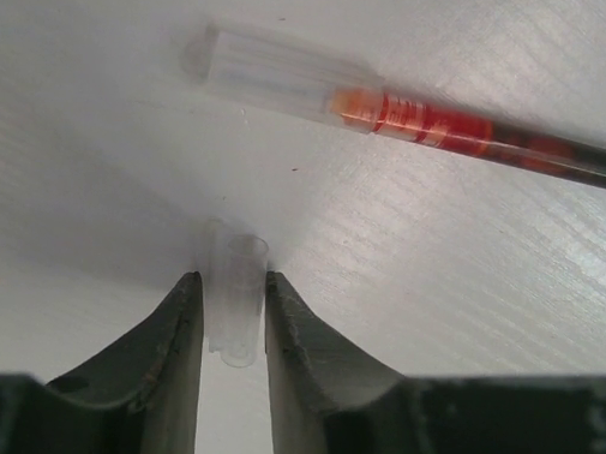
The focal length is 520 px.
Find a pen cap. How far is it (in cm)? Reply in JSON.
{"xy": [280, 76], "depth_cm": 12.2}
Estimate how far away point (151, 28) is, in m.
0.117
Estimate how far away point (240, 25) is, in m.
0.116
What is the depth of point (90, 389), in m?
0.069
